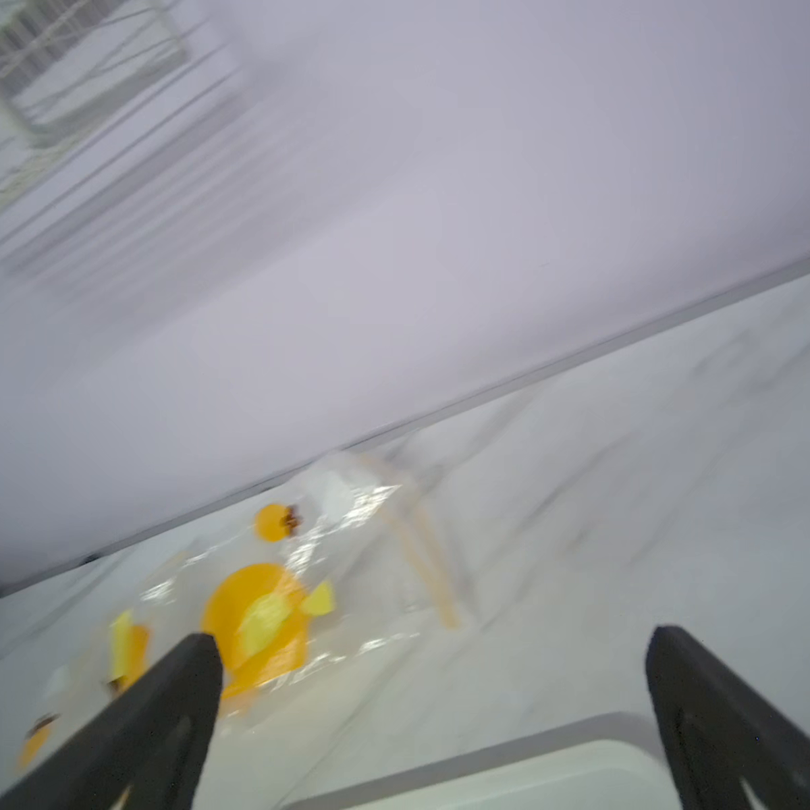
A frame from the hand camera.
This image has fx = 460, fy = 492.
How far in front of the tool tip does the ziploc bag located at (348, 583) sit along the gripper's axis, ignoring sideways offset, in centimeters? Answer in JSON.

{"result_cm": 20.6}

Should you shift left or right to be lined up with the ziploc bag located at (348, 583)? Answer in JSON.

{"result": "left"}

